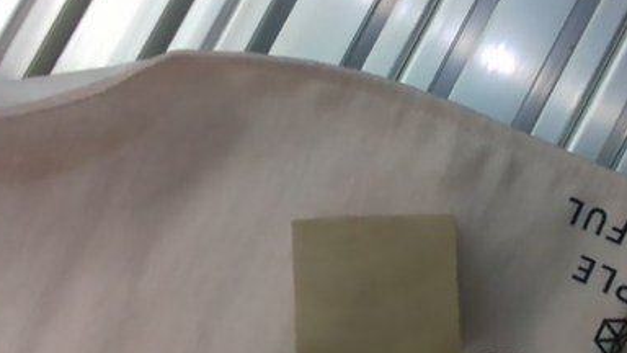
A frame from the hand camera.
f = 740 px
Prompt: the spot at pixel 317,303 further from lens than the spot at pixel 467,165
[A] Yes
[B] No
Response: B

Prompt: From the camera, how far is the spot at pixel 147,216?
[A] 6 inches
[B] 9 inches
[C] 13 inches
Response: C

Prompt: What's the camera's distance to the spot at pixel 33,74?
[A] 9 inches
[B] 13 inches
Response: B

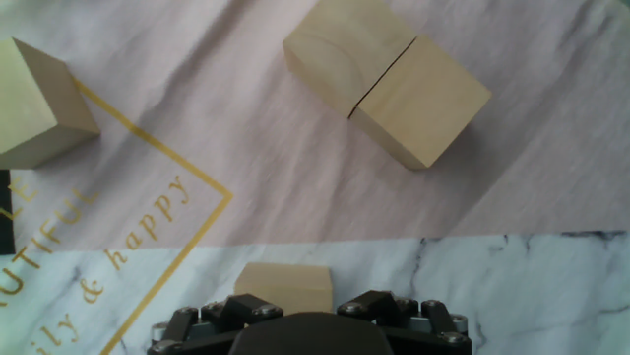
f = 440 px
Prompt: From the camera, how far is the spot at pixel 460,127?
[A] 41 inches
[B] 11 inches
[C] 80 inches
[D] 21 inches
Response: B

Prompt: What's the camera's distance to the spot at pixel 456,122?
[A] 33 inches
[B] 19 inches
[C] 6 inches
[D] 11 inches
Response: D

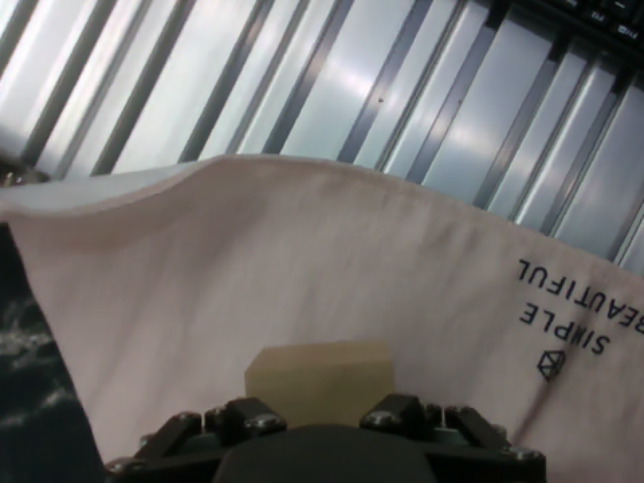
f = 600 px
Prompt: From the camera, how far is the spot at pixel 387,141?
[A] 2 inches
[B] 4 inches
[C] 14 inches
[D] 7 inches
Response: C

Prompt: What's the camera's distance to the spot at pixel 506,251?
[A] 13 inches
[B] 6 inches
Response: A

